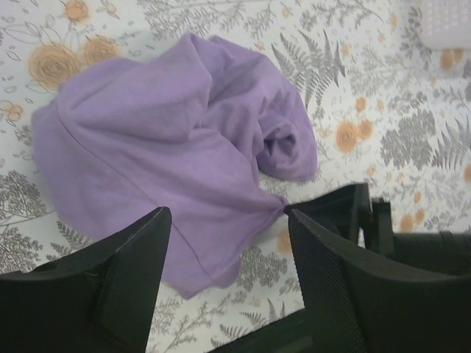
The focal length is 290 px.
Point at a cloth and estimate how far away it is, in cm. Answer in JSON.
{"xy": [175, 132], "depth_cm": 23.0}
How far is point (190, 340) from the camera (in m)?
0.340
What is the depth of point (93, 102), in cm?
20.8
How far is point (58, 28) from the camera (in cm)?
25.0
